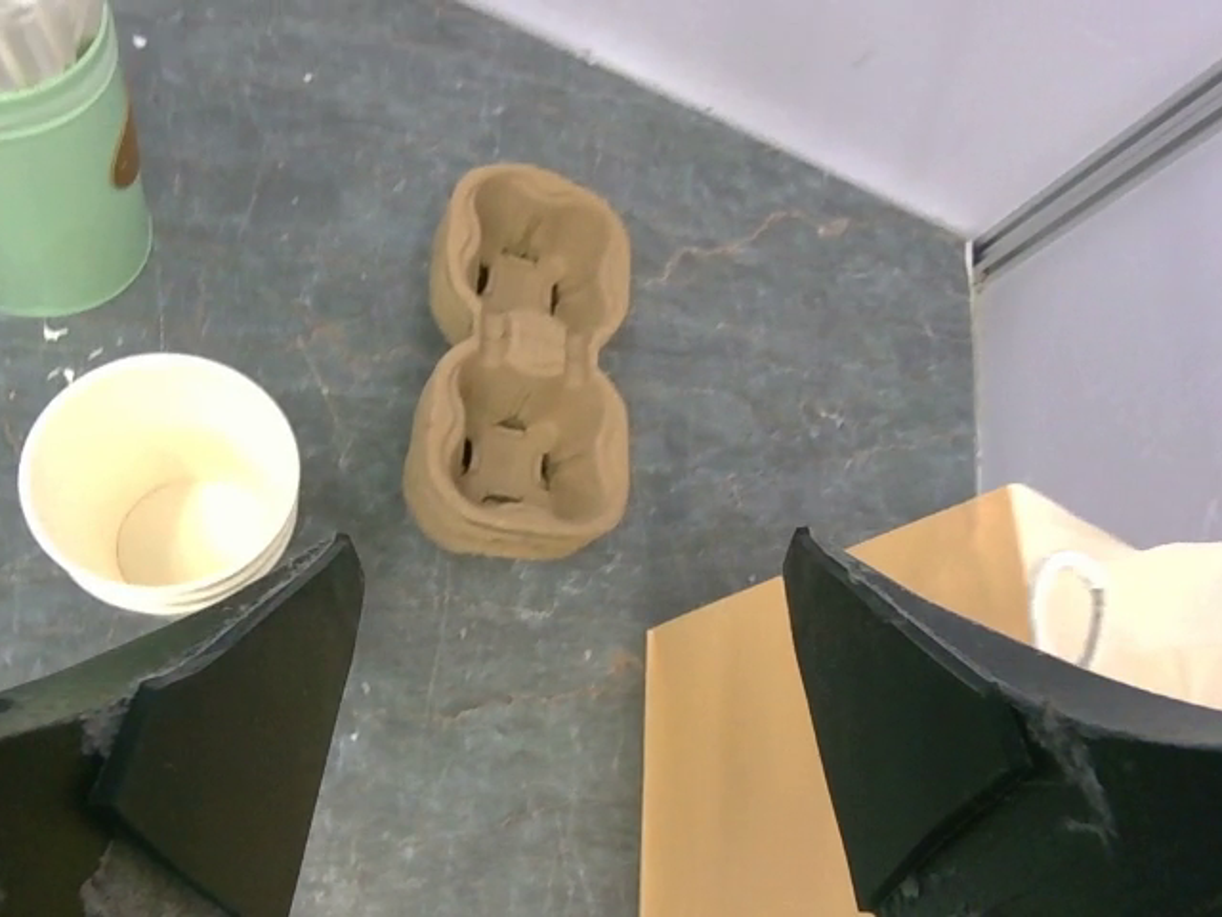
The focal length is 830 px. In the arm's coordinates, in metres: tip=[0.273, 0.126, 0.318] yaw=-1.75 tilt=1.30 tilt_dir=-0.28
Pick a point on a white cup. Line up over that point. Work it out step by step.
White cup: at (159, 472)
Going straight down, the gripper lands at: (370, 712)
Error right in the image ≈ -0.110 m
Error up in the image ≈ 0.094 m
Image right, in the arm's axes = (cos(yaw), sin(yaw)) = (cos(-1.75), sin(-1.75)) = (-0.178, -0.984)
Image up, in the arm's axes = (-sin(yaw), cos(yaw)) = (0.984, -0.178)
Move = error right * image right + error up * image up = -0.110 * (-0.178, -0.984) + 0.094 * (0.984, -0.178) = (0.112, 0.092) m
Target = tip + move = (0.273, 0.126) + (0.112, 0.092) = (0.385, 0.218) m
Distance to move = sqrt(0.112^2 + 0.092^2) = 0.145 m
Already lined up (within 0.02 m)? 0.145 >= 0.02, so no
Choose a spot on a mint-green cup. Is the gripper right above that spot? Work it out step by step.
Mint-green cup: at (8, 170)
Going straight down, the gripper lands at: (370, 712)
Error right in the image ≈ -0.177 m
Error up in the image ≈ 0.193 m
Image right, in the arm's axes = (cos(yaw), sin(yaw)) = (cos(-1.75), sin(-1.75)) = (-0.178, -0.984)
Image up, in the arm's axes = (-sin(yaw), cos(yaw)) = (0.984, -0.178)
Move = error right * image right + error up * image up = -0.177 * (-0.178, -0.984) + 0.193 * (0.984, -0.178) = (0.221, 0.140) m
Target = tip + move = (0.273, 0.126) + (0.221, 0.140) = (0.494, 0.266) m
Distance to move = sqrt(0.221^2 + 0.140^2) = 0.262 m
Lined up (within 0.02 m)? 0.262 >= 0.02, so no
